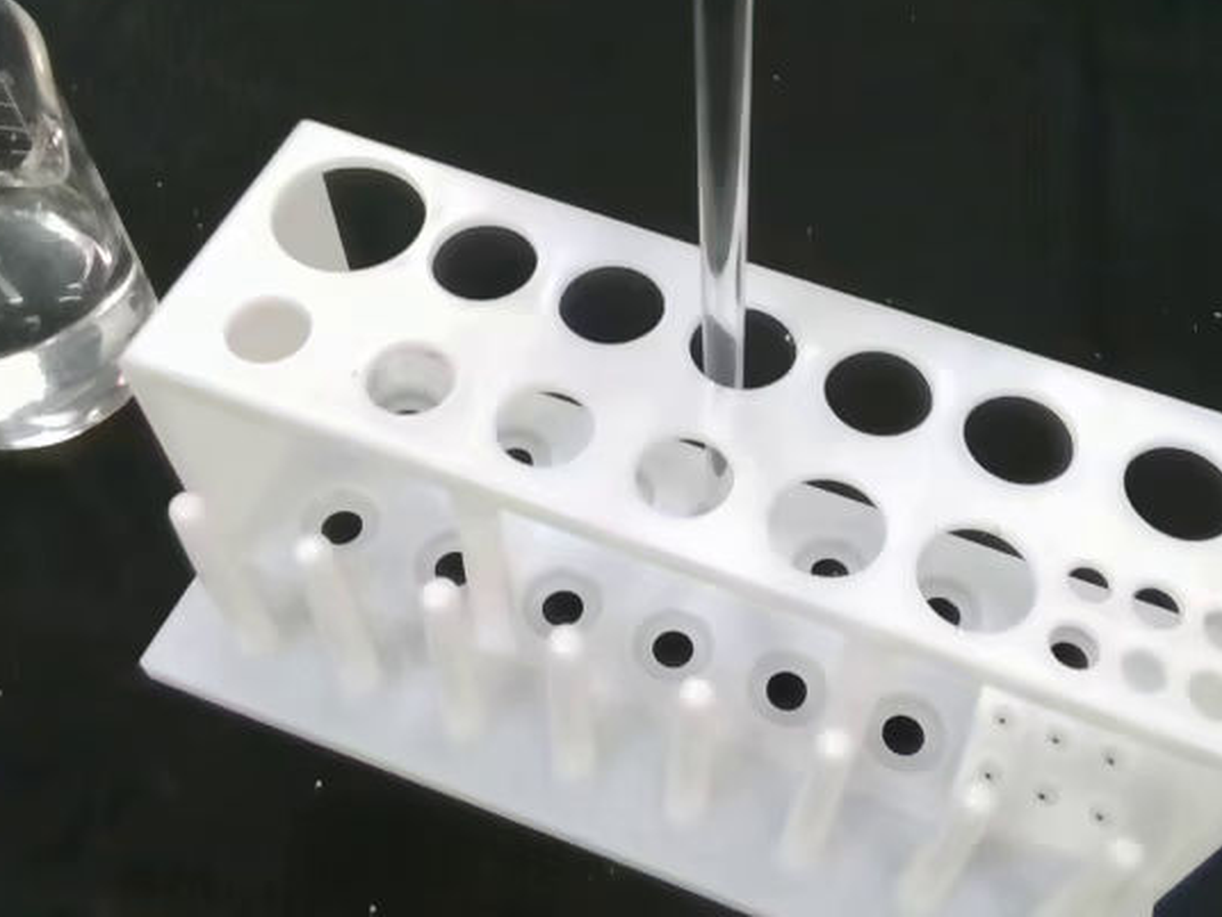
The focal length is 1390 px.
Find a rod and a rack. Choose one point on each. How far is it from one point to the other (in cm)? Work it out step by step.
Rod: at (726, 76), depth ≈ 19.3 cm
Rack: at (739, 509), depth ≈ 25.6 cm
Gap across the image ≈ 6.7 cm
Depth gap = 25.6 − 19.3 = 6.3 cm
Straight-line distance = √(gap across the image² + depth gap²) = √(6.7² + 6.3²) = 9.2 cm
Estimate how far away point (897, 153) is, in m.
0.427
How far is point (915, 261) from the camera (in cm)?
40.4
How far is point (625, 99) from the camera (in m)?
0.436
